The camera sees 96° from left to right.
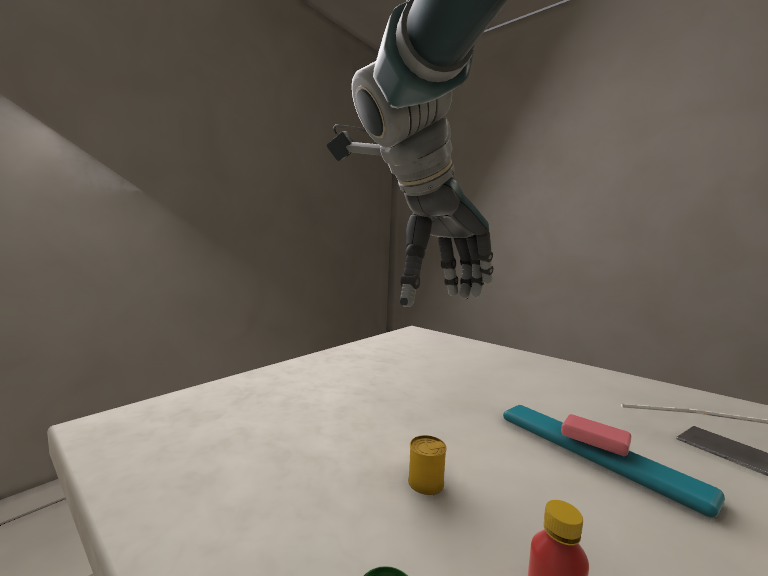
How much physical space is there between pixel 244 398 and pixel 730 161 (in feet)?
7.917

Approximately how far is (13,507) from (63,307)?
0.807m

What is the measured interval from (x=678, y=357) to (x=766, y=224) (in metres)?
0.763

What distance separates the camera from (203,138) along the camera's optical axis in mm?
1857

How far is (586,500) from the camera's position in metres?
0.455

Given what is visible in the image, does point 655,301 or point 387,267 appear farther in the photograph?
point 387,267

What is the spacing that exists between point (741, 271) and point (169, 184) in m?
2.908

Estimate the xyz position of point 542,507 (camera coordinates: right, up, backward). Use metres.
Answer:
(0.201, -0.278, -0.440)

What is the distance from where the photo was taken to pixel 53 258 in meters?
1.464

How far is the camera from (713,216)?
5.859 ft

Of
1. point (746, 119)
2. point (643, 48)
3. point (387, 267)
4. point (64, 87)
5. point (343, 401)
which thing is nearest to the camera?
point (343, 401)

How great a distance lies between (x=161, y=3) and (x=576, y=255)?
260.9 cm

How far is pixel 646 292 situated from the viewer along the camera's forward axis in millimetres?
1989

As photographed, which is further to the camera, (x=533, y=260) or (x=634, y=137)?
(x=533, y=260)

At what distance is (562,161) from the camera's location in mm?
2212

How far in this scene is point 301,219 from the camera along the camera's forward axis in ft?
7.850

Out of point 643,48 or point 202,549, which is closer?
point 202,549

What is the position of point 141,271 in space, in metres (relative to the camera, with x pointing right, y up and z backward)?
(-1.194, 0.081, -1.710)

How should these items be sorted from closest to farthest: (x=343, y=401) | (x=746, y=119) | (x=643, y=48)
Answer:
(x=343, y=401)
(x=746, y=119)
(x=643, y=48)

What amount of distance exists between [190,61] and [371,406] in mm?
2004

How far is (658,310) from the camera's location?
6.433 feet

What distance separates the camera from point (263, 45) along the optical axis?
205.0cm

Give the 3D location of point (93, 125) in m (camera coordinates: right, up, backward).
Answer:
(-1.265, 0.708, -1.513)
